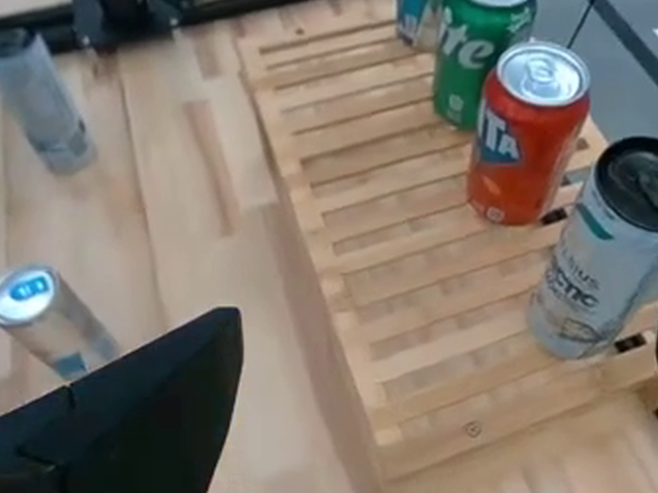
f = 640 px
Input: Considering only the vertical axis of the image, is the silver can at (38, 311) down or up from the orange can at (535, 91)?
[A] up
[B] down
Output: [B]
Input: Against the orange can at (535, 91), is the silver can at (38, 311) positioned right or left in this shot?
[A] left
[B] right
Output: [A]
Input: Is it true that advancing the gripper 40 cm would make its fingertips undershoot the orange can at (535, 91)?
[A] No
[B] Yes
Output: [A]
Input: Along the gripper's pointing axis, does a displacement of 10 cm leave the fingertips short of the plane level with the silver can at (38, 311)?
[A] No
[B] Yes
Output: [B]
